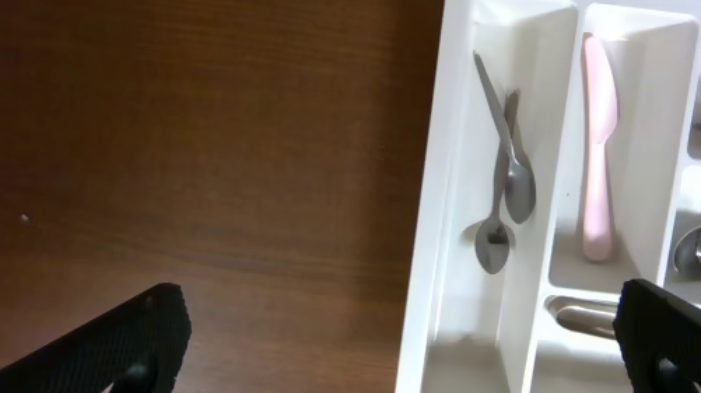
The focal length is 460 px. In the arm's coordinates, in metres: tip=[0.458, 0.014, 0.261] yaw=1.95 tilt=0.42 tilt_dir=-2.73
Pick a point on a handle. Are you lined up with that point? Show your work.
Handle: pixel (595, 234)
Going straight down, the gripper lands at: (409, 173)
Offset right in the image ≈ 0.148 m
Offset up in the image ≈ -0.046 m
Image right, in the arm's axes = (cos(yaw), sin(yaw)) = (cos(1.95), sin(1.95)) = (-0.370, 0.929)
Image up, in the arm's axes = (-sin(yaw), cos(yaw)) = (-0.929, -0.370)
Move = offset right × image right + offset up × image up = 0.148 × (-0.370, 0.929) + (-0.046) × (-0.929, -0.370) = (-0.012, 0.155) m
Target = tip + move = (0.458, 0.014) + (-0.012, 0.155) = (0.446, 0.169) m
Distance to move = √((-0.012)² + 0.155²) = 0.155 m
Lined up (within 0.02 m)? 0.155 ≥ 0.02, so no
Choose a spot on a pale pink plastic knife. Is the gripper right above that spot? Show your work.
Pale pink plastic knife: pixel (602, 86)
Going straight down, the gripper lands at: (409, 173)
Offset right in the image ≈ 0.148 m
Offset up in the image ≈ 0.070 m
Image right, in the arm's axes = (cos(yaw), sin(yaw)) = (cos(1.95), sin(1.95)) = (-0.370, 0.929)
Image up, in the arm's axes = (-sin(yaw), cos(yaw)) = (-0.929, -0.370)
Move = offset right × image right + offset up × image up = 0.148 × (-0.370, 0.929) + 0.070 × (-0.929, -0.370) = (-0.120, 0.112) m
Target = tip + move = (0.458, 0.014) + (-0.120, 0.112) = (0.338, 0.126) m
Distance to move = √((-0.120)² + 0.112²) = 0.164 m
Lined up (within 0.02 m)? 0.164 ≥ 0.02, so no
